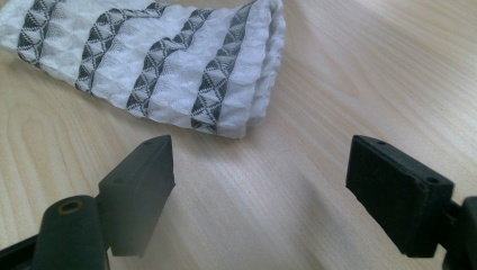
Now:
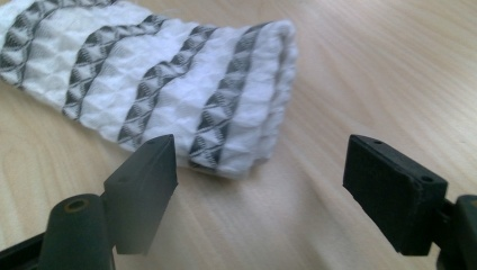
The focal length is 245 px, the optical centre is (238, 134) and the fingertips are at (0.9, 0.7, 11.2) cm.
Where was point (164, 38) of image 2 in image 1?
[167, 22]
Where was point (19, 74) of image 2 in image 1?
[37, 52]
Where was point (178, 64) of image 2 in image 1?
[180, 42]
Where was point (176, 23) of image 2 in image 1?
[176, 8]
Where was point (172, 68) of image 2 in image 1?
[175, 43]
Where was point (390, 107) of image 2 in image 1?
[375, 81]
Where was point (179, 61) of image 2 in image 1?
[181, 39]
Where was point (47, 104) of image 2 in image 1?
[62, 78]
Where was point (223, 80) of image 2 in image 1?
[220, 49]
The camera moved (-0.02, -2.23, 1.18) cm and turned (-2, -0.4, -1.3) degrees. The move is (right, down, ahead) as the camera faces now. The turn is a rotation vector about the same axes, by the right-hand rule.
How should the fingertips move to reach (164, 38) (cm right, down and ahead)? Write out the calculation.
Match in image 1: (167, 22)
Lens distortion: small
With the camera's turn undone = (167, 22) rotated by (2, 0.4, 1.3) degrees = (170, 10)
Shift in y = 10 - 38 = -28 px
Pixels from centre = 10 - 134 = -124 px
Depth = (focal length * move down - pixels from centre * move ahead) / shift = (245 * (-2.23) - (-124) * 1.18) / (-28) = (-546.35 - (-146.32)) / (-28) = -400.03 / (-28) = 14.3 cm
Right of the camera = (x - centre x) * depth / focal length = (164 - 238) * 14.3 / 245 = -4.3 cm
Down from the camera = (y - centre y) * depth / focal length = (38 - 134) * 14.3 / 245 = -5.6 cm
From the fingertips = (right, down, depth) - fingertips = (-4.3, -5.6, 14.3) - (0.9, 0.7, 11.2) = (-5.2, -6.3, 3.1) cm
Is that point where the fingertips would close? no
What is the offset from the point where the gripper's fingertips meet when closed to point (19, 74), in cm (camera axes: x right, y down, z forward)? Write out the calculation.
Match in image 1: (37, 52)
Lens distortion: small
With the camera's turn undone = (37, 52) rotated by (2, 0.4, 1.3) degrees = (39, 38)
Shift in y = 38 - 74 = -36 px
Pixels from centre = 38 - 134 = -96 px
Depth = (focal length * move down - pixels from centre * move ahead) / shift = (245 * (-2.23) - (-96) * 1.18) / (-36) = (-546.35 - (-113.28)) / (-36) = -433.07 / (-36) = 12.0 cm
Right of the camera = (x - centre x) * depth / focal length = (19 - 238) * 12.0 / 245 = -10.7 cm
Down from the camera = (y - centre y) * depth / focal length = (74 - 134) * 12.0 / 245 = -2.9 cm
From the fingertips = (right, down, depth) - fingertips = (-10.7, -2.9, 12.0) - (0.9, 0.7, 11.2) = (-11.6, -3.6, 0.8) cm
Is that point where the fingertips would close? no
